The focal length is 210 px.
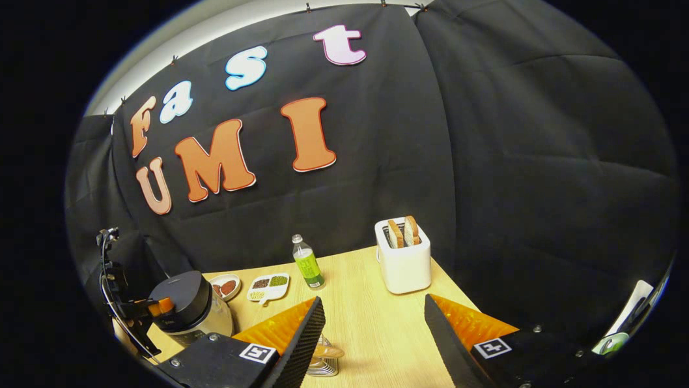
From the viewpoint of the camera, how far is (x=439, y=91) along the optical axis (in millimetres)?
732

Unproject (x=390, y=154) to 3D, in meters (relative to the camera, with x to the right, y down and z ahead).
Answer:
(0.176, -0.175, 0.787)

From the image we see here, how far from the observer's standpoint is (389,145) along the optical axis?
77.8 cm

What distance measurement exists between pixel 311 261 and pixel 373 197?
38.0cm

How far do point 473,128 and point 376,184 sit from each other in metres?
0.464

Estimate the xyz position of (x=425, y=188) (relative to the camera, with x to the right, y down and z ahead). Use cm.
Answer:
(33.9, -2.8, 82.7)

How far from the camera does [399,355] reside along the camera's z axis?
0.935 ft

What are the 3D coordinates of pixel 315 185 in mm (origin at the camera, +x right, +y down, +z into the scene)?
(-112, -38, 800)

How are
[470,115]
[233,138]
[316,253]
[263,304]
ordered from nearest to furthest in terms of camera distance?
[263,304], [470,115], [233,138], [316,253]

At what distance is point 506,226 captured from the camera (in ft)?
1.899

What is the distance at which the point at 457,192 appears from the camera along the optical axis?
809 mm

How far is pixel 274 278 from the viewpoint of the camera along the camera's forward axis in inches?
27.49

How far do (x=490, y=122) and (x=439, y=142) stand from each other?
25.2 centimetres

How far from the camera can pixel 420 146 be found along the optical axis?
2.574 feet

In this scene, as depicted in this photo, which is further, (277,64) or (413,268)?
(277,64)

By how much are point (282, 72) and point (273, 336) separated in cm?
90.4

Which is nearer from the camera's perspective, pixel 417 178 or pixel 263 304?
pixel 263 304

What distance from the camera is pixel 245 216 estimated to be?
80.8cm

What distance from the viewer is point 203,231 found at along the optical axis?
0.812 metres

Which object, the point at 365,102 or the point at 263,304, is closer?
the point at 263,304

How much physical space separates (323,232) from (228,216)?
1.396 ft

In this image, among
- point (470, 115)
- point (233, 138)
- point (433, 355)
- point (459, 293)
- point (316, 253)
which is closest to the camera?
point (433, 355)

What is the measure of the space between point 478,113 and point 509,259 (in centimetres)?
64.0
